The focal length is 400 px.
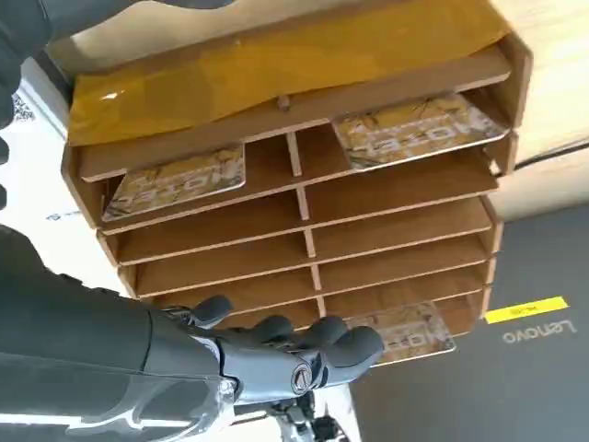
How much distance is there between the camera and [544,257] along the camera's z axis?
41.2cm

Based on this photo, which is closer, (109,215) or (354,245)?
(109,215)

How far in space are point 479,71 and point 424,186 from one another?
0.057m

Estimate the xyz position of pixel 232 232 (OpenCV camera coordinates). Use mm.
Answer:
(-32, 6, 200)

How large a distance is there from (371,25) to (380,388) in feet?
0.969

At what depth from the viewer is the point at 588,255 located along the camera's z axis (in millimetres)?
406

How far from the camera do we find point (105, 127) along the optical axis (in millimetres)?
178

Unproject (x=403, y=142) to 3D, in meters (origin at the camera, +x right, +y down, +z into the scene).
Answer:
(0.040, -0.029, 0.148)

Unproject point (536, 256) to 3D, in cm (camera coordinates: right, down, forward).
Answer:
(24.6, 3.6, 41.5)

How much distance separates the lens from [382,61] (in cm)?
18.0

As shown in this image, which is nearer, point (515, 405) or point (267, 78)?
point (267, 78)

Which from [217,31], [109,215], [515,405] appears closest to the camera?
[109,215]

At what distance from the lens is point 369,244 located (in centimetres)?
21.5

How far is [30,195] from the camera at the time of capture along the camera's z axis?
0.227 meters

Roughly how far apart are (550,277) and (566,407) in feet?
0.403

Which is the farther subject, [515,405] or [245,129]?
[515,405]

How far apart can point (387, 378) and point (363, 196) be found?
225mm

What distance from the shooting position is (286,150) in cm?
19.5

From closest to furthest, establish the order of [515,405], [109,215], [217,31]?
1. [109,215]
2. [217,31]
3. [515,405]

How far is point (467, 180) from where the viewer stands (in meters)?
0.204

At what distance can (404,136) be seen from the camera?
151mm

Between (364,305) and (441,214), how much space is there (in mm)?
71
